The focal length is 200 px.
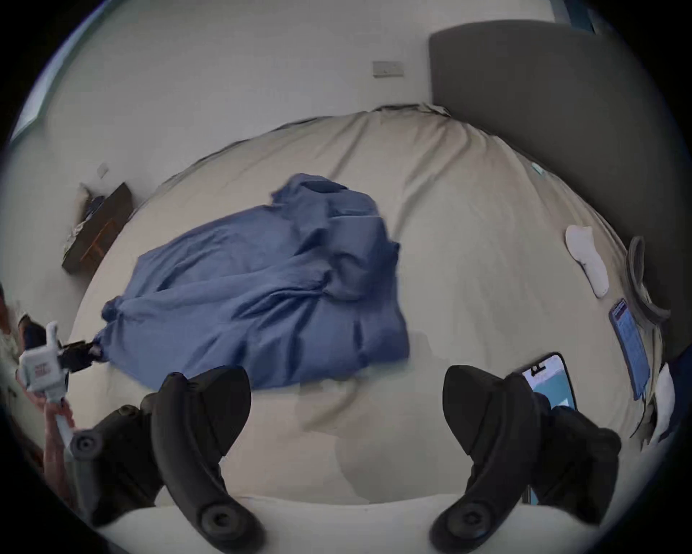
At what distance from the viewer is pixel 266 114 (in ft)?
2.856

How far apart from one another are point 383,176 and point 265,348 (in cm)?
36.1

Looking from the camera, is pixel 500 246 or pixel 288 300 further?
pixel 500 246

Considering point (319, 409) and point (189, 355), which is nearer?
point (319, 409)

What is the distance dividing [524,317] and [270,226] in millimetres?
382

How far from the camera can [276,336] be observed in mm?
169

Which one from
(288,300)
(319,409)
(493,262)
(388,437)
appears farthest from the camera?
(493,262)

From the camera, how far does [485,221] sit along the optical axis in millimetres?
259

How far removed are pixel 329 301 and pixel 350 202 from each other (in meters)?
0.165

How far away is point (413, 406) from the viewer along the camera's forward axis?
148 millimetres

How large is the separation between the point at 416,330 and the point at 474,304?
2.85 inches

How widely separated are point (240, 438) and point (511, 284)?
0.341m

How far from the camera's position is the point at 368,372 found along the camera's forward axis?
0.570ft

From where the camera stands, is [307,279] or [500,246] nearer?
[307,279]

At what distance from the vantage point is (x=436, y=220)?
275mm

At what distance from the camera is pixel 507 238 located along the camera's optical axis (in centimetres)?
23.5

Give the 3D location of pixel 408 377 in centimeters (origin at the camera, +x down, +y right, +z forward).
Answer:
(8.9, 5.6, 16.5)

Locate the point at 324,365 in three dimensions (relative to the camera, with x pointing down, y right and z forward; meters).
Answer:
(0.072, -0.017, 0.158)

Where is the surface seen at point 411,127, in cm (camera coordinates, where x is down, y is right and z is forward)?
(-54.2, 23.6, 58.8)

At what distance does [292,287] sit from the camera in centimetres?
19.4

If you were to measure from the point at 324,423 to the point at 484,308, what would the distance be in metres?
0.196

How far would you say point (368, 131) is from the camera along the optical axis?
593 mm

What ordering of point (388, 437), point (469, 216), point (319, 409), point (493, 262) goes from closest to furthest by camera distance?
1. point (388, 437)
2. point (319, 409)
3. point (493, 262)
4. point (469, 216)
